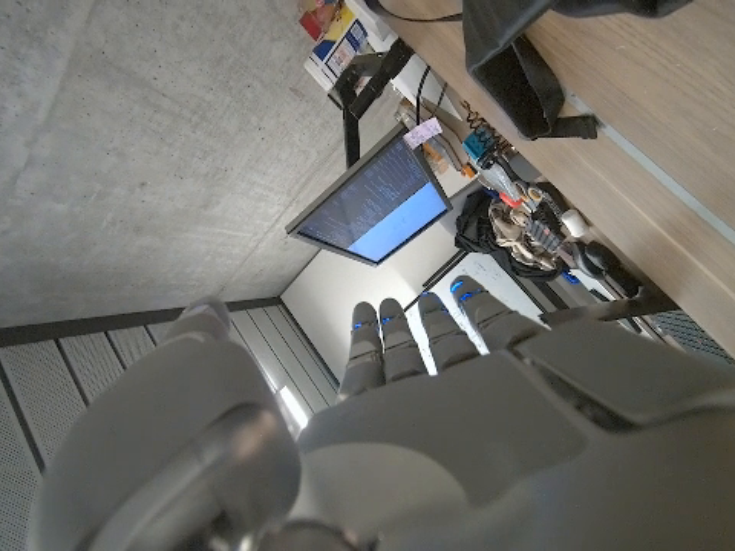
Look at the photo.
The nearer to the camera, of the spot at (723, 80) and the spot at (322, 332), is the spot at (723, 80).
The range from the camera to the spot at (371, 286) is 262 cm.
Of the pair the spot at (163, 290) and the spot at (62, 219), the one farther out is the spot at (163, 290).
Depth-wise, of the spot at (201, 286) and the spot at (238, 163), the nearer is the spot at (238, 163).
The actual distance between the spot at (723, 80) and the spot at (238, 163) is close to 149 cm.
